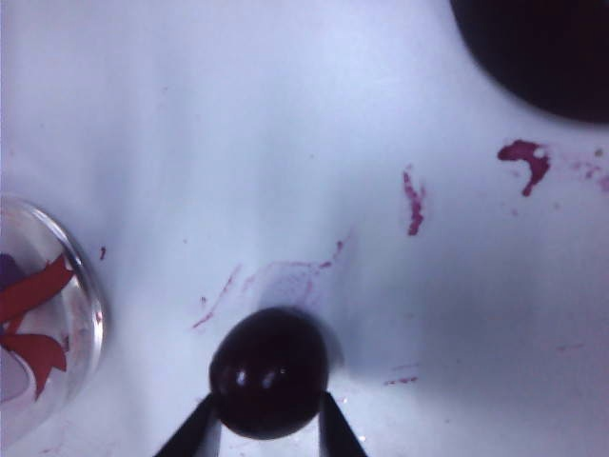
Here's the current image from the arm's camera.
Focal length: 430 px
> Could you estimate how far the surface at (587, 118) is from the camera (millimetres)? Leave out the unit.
86
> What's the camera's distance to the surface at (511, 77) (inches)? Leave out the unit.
3.5
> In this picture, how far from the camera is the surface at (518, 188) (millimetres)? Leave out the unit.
93
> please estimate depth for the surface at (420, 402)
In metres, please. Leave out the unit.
0.108
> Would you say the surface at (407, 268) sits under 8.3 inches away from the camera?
yep
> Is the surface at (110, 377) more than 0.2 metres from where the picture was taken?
nope
